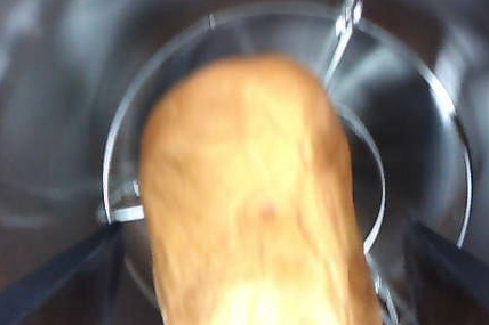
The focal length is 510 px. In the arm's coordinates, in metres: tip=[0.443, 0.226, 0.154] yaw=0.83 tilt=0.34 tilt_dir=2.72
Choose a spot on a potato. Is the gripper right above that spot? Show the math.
Potato: pixel (265, 292)
Going straight down, the gripper lands at: (267, 238)
Error right in the image ≈ 0.002 m
Error up in the image ≈ -0.005 m
Image right, in the arm's axes = (cos(yaw), sin(yaw)) = (cos(0.83), sin(0.83)) = (0.675, 0.738)
Image up, in the arm's axes = (-sin(yaw), cos(yaw)) = (-0.738, 0.675)
Move = error right × image right + error up × image up = 0.002 × (0.675, 0.738) + (-0.005) × (-0.738, 0.675) = (0.005, -0.002) m
Target = tip + move = (0.443, 0.226) + (0.005, -0.002) = (0.448, 0.224) m
Length of the move = √(0.005² + (-0.002)²) = 0.005 m
Lined up (within 0.02 m)? 0.005 < 0.02, so yes
